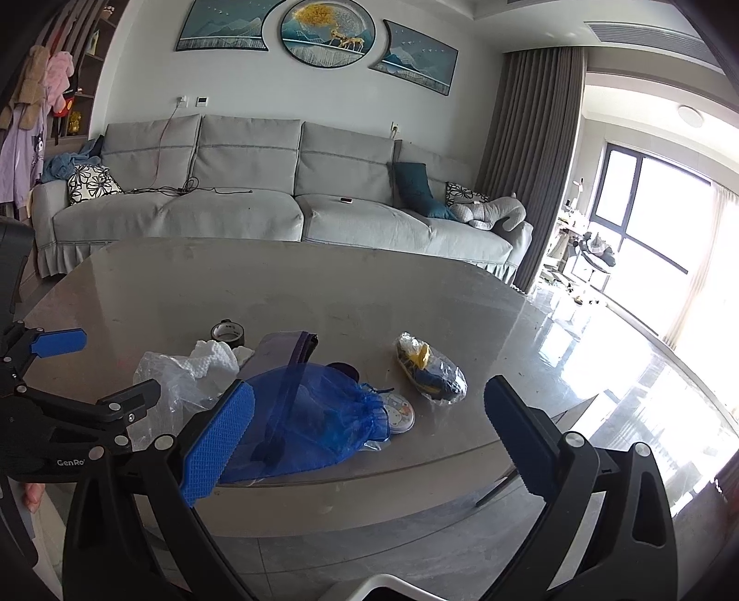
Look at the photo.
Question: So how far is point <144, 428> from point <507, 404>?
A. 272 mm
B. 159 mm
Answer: A

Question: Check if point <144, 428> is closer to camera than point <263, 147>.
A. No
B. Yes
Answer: B

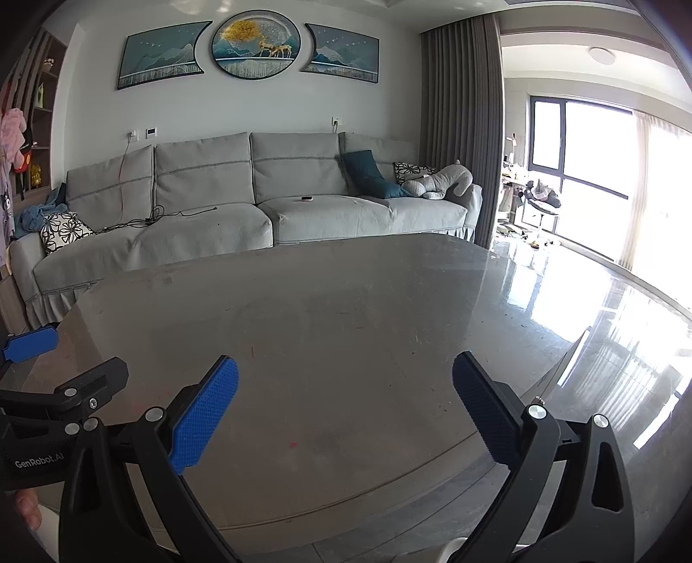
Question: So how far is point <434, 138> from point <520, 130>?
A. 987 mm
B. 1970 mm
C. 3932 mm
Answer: B

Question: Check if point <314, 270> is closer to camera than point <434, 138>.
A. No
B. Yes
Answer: B

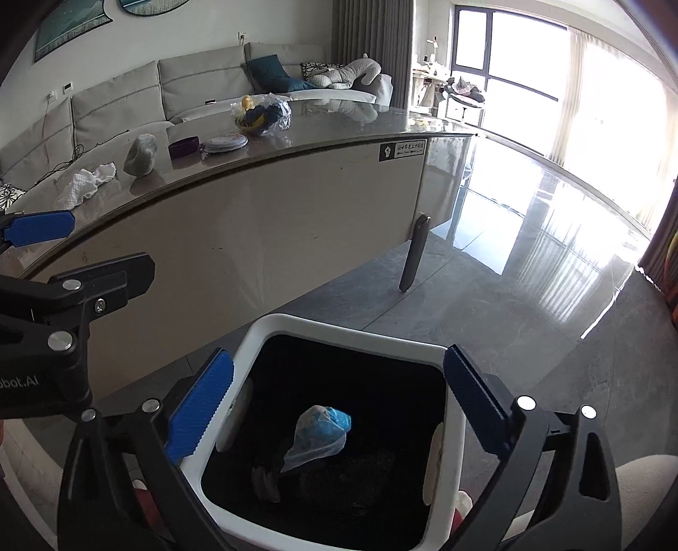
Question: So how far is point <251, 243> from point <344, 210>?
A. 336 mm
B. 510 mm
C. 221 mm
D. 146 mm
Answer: D

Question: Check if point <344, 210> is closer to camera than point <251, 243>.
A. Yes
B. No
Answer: B

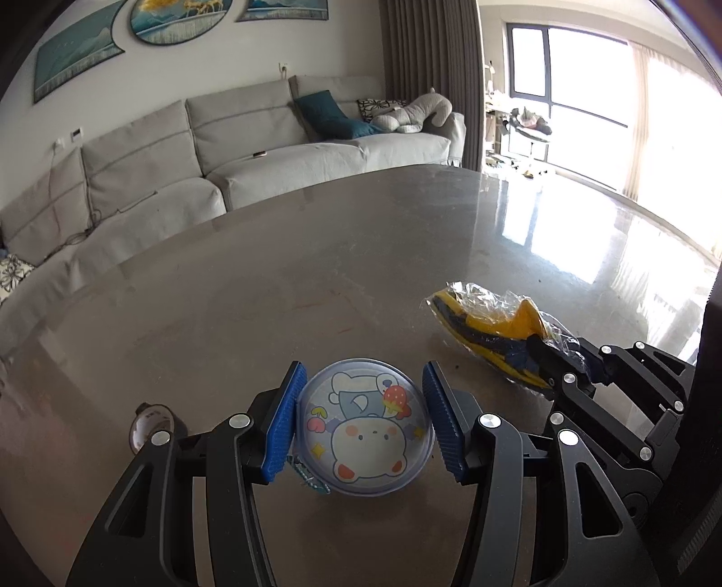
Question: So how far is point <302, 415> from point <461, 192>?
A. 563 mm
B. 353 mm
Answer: A

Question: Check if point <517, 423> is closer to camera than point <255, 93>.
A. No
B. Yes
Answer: B

